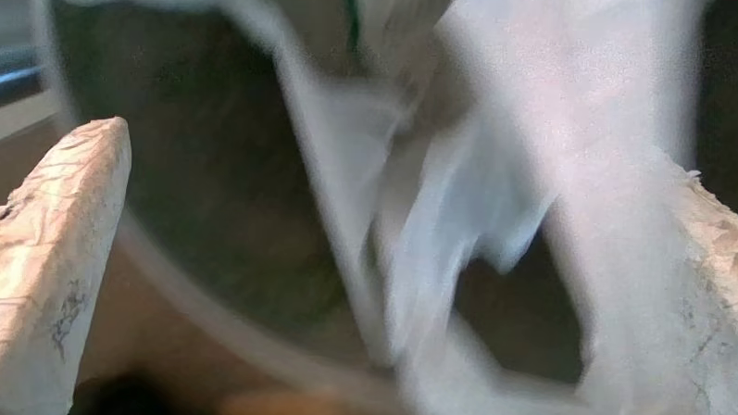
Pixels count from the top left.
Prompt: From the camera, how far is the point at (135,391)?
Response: 70.2 cm

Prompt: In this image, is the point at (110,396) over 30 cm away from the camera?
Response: Yes

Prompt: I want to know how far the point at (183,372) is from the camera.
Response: 70.5 cm

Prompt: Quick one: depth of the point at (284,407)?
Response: 68.9 cm

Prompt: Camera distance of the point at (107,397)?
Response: 68.1 cm

